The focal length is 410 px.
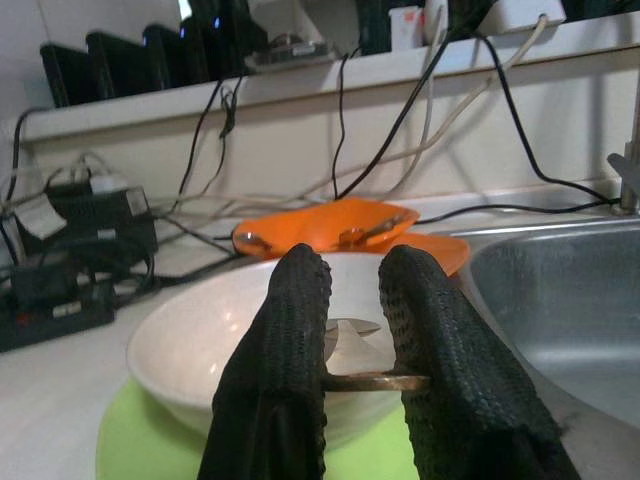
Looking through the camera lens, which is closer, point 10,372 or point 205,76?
point 10,372

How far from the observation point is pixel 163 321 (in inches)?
8.77

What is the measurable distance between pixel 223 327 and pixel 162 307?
0.039 m

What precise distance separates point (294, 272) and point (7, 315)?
16.19 inches

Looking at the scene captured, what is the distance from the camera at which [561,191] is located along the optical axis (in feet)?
1.769

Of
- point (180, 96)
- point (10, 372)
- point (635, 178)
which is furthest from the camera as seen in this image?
point (180, 96)

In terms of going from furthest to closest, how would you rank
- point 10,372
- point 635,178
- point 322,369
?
point 635,178 > point 10,372 > point 322,369

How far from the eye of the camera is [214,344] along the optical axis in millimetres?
236

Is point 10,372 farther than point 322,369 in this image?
Yes

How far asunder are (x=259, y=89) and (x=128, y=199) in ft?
0.815

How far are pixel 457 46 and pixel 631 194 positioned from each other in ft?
0.901

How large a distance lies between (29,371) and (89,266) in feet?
0.654

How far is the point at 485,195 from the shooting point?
1.875ft

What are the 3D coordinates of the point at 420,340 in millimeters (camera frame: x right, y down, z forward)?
(17, 17, 70)

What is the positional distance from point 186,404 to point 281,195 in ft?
1.603

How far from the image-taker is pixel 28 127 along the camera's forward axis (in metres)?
0.633

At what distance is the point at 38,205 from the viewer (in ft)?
1.728

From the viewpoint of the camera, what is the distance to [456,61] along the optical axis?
0.496 metres

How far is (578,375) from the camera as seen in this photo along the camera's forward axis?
47.8 cm

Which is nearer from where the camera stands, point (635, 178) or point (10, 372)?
point (10, 372)

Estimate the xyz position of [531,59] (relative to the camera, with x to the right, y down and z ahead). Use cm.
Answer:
(25.8, -22.9, 48.7)

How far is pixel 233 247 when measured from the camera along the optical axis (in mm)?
578

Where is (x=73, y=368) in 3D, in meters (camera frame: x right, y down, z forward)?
(-0.202, 0.101, 0.322)
